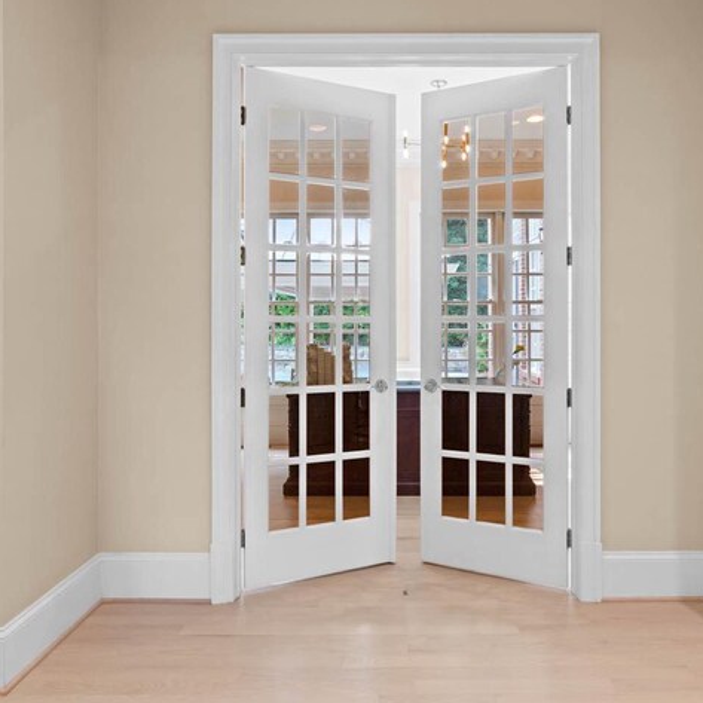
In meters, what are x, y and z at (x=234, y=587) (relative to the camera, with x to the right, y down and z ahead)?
(-0.50, 1.01, 3.47)

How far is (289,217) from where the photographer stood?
143 inches

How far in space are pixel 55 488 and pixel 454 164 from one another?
2.20 meters

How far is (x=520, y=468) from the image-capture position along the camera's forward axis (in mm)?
3649

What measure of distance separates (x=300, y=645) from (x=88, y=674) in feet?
2.39

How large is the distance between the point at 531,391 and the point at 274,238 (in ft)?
4.41

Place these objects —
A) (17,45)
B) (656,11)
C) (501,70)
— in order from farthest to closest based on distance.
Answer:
(501,70), (656,11), (17,45)

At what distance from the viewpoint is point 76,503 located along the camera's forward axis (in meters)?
3.27

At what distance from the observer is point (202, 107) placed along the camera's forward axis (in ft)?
11.1

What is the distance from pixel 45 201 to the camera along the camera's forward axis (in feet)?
9.64

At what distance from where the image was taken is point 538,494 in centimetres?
359

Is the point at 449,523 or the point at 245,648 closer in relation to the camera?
the point at 245,648

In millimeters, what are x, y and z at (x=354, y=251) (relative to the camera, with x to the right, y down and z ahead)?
(16, -474, 3764)

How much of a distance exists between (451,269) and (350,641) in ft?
5.60

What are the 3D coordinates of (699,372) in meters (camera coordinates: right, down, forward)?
(1.48, 0.09, 3.31)

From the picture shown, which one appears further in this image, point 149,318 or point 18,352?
point 149,318

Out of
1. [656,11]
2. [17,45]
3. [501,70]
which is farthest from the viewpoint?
[501,70]

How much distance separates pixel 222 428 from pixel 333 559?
0.87 metres

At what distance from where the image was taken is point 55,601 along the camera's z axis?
3.06 meters

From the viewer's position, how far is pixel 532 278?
351 centimetres

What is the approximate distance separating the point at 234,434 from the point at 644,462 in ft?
5.77

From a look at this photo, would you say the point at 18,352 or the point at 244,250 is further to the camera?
the point at 244,250

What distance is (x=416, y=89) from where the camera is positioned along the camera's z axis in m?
5.72
